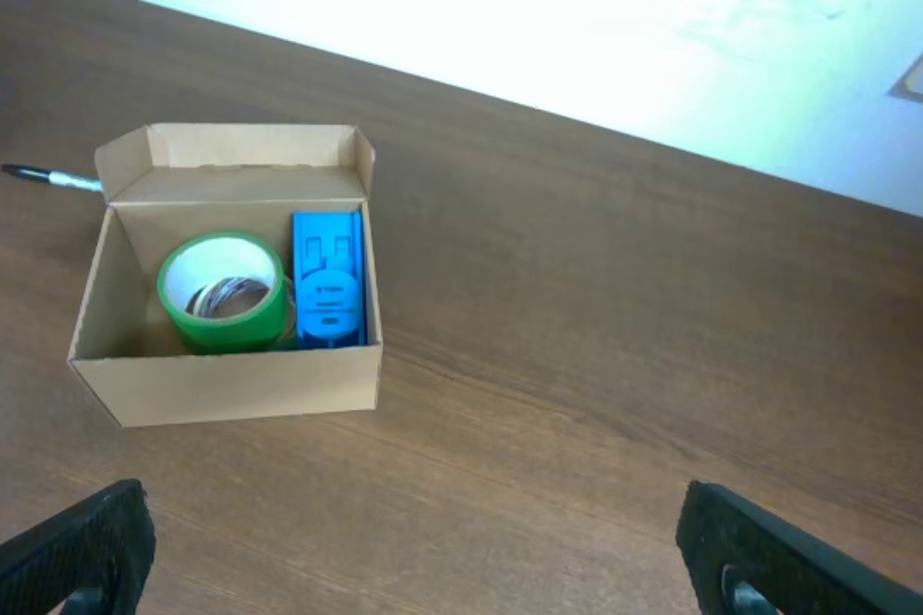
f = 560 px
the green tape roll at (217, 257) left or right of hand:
left
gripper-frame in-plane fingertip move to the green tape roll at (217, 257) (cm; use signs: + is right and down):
[-16.3, 7.6]
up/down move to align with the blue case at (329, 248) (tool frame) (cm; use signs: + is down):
6.8
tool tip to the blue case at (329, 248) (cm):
35.5
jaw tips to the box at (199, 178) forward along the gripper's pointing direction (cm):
37.9
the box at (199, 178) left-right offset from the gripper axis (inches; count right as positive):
-7.2
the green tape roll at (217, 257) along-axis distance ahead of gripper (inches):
13.5
